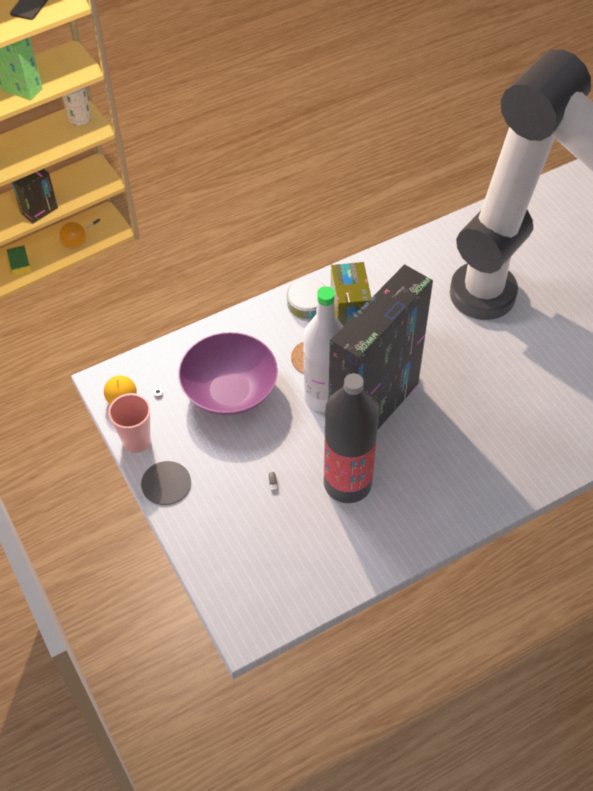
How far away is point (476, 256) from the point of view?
6.672 ft

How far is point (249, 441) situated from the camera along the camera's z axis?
1994 mm

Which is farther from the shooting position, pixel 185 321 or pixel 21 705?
pixel 185 321

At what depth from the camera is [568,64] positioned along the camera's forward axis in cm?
171.3

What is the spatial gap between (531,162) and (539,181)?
22.77 inches

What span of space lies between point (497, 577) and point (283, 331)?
3.393 feet

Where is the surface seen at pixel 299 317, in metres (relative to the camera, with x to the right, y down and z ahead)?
(0.007, -0.157, 2.154)

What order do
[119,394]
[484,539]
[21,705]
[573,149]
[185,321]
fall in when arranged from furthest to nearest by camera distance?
[185,321]
[21,705]
[119,394]
[484,539]
[573,149]

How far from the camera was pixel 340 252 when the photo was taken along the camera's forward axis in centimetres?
344.2

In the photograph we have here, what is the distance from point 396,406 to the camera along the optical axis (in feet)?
6.640

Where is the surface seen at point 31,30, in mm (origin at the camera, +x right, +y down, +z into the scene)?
(-675, -928, 2734)

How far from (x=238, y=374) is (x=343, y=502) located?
1.129 feet

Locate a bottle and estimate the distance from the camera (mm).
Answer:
(350,441), 1750 mm

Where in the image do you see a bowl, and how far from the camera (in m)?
(228, 373), 2.079 m

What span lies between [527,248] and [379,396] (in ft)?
1.912

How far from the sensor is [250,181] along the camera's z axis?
3630mm

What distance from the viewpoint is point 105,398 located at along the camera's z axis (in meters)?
2.013

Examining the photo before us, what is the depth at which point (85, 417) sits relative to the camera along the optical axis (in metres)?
3.084

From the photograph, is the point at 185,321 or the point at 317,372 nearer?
the point at 317,372
